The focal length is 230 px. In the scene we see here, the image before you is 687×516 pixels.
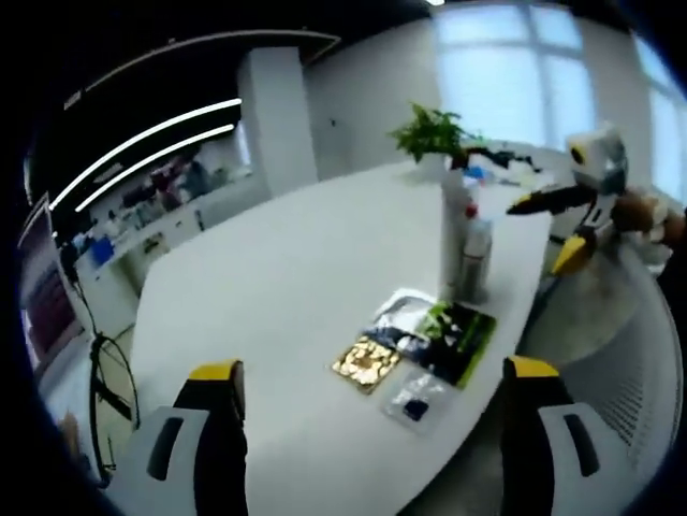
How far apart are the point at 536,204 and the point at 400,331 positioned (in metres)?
0.261

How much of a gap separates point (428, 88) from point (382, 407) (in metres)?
2.682

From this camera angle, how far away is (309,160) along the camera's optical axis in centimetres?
270.1

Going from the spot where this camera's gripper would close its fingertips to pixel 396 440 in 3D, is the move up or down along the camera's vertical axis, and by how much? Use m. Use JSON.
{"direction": "down", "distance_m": 0.118}

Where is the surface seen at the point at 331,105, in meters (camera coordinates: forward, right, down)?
(2.645, -0.510, -2.255)

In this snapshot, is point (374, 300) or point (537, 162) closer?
point (374, 300)

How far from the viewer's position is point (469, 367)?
225mm

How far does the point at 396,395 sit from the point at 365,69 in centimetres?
319.8

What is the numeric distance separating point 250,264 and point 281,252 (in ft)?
0.284

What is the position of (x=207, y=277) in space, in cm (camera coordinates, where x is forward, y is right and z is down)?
(48.9, -41.5, 3.4)

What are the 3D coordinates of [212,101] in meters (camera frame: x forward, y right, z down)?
(2.579, -2.798, -2.940)

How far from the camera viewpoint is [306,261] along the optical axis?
486 mm

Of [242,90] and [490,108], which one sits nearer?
[490,108]

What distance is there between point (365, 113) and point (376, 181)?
6.578 ft

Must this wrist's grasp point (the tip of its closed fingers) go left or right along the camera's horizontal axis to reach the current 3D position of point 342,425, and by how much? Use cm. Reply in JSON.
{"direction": "left", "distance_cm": 2.2}

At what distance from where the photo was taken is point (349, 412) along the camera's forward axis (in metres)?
0.204

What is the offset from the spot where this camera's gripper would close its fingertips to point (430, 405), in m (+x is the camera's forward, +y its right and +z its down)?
(0.073, 0.069, 0.095)

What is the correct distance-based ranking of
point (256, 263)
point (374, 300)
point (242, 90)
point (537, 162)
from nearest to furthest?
point (374, 300) → point (256, 263) → point (537, 162) → point (242, 90)

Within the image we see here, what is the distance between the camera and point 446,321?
28.8 centimetres

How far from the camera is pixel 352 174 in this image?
52.64 inches

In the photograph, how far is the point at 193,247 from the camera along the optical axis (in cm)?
72.1

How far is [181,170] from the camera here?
106.40 inches

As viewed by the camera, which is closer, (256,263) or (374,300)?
(374,300)

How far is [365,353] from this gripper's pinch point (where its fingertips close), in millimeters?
157

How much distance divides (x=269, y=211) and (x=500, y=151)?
1.550 m

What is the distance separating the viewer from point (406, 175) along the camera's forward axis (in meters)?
1.138

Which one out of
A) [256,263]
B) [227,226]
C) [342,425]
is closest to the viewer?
[342,425]
